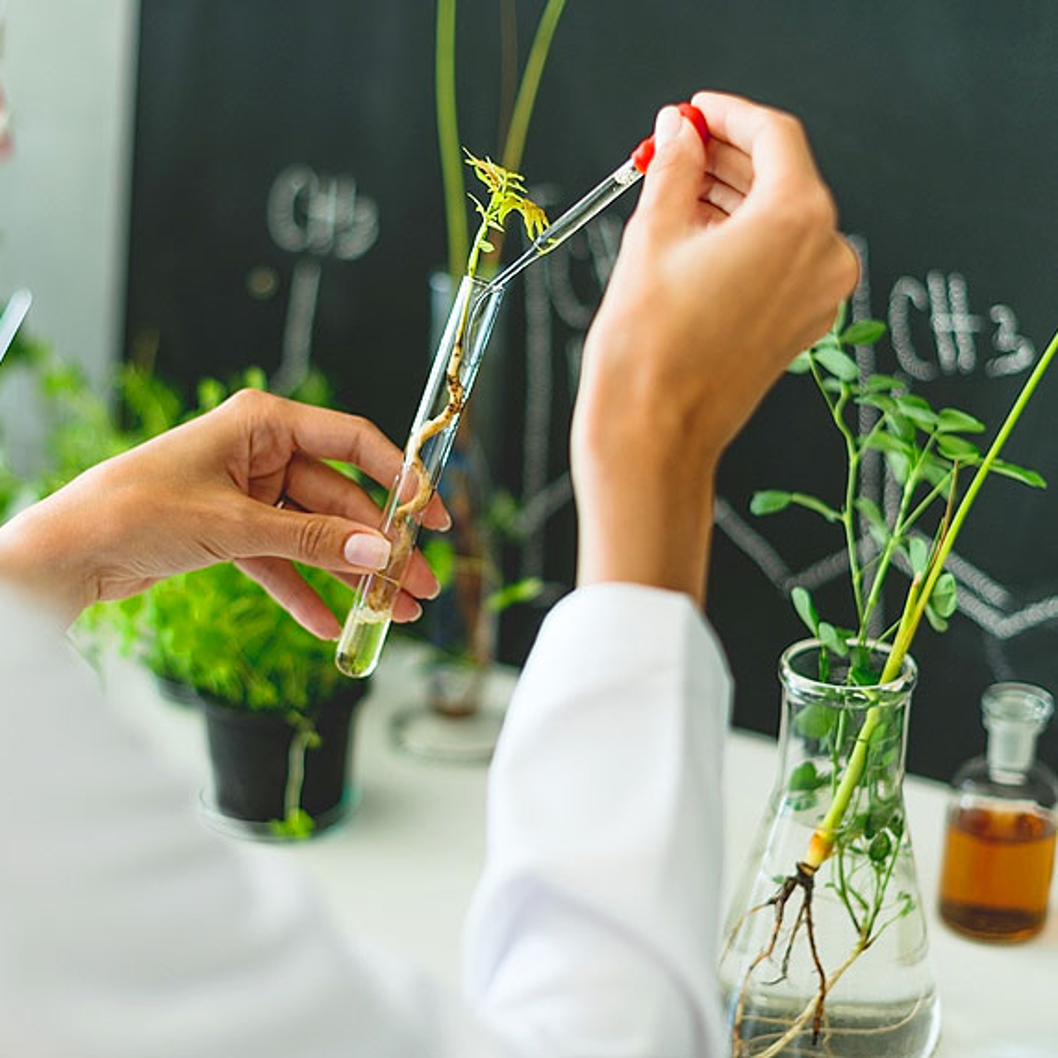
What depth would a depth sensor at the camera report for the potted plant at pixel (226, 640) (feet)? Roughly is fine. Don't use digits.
four feet

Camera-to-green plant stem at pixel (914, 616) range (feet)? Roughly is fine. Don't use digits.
four feet

